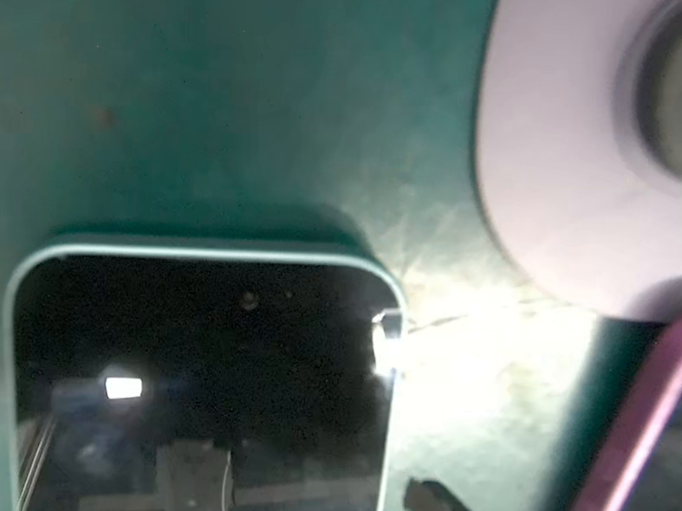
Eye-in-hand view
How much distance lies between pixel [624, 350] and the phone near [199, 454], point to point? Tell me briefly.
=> 8.6 centimeters
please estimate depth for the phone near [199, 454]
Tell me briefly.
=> Maybe 11.8 centimeters.
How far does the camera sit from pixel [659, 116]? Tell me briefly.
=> Estimated at 11.6 centimeters.
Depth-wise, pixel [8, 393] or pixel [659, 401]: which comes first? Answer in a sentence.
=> It's pixel [8, 393].
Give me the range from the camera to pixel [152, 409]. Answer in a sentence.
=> Pixel [152, 409] sits about 11.2 centimeters away.
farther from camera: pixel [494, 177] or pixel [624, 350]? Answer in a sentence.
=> The more distant is pixel [624, 350].
